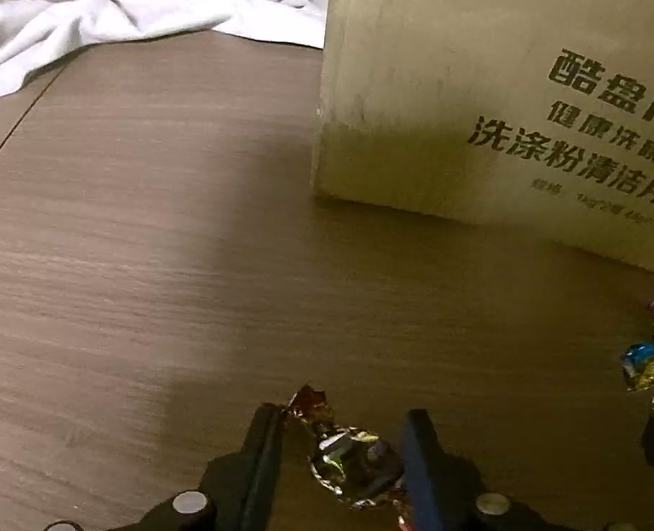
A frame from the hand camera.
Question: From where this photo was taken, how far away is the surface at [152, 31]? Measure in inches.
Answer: I'd say 10.0 in.

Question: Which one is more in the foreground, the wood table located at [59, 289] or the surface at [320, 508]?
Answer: That would be the surface at [320, 508].

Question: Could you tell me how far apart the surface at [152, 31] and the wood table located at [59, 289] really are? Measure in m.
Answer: Roughly 0.198 m.

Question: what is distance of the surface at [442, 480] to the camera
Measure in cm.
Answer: That's 8.2 cm.

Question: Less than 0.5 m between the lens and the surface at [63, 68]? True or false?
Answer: True

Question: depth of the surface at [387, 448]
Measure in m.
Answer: Around 0.113 m.

